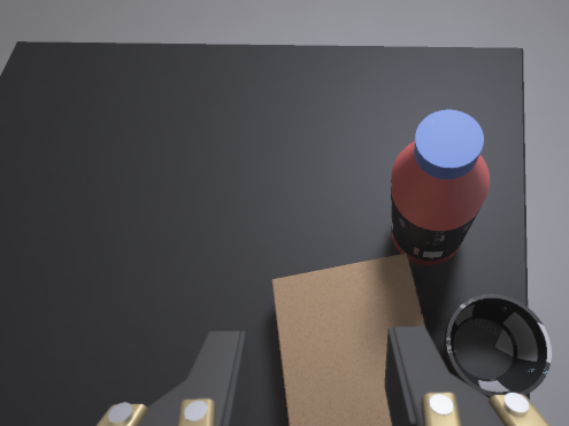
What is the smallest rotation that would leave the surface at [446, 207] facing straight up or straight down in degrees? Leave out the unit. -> 66
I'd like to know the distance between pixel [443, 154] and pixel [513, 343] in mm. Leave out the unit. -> 168
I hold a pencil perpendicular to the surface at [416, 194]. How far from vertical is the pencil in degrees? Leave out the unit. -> 66
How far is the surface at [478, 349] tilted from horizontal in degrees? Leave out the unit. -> 0
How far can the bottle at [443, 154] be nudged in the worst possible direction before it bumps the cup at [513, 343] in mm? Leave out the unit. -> 34
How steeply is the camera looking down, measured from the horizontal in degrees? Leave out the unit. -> 66
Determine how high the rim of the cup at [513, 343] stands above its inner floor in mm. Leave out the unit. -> 45
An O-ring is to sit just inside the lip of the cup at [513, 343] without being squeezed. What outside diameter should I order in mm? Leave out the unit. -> 53
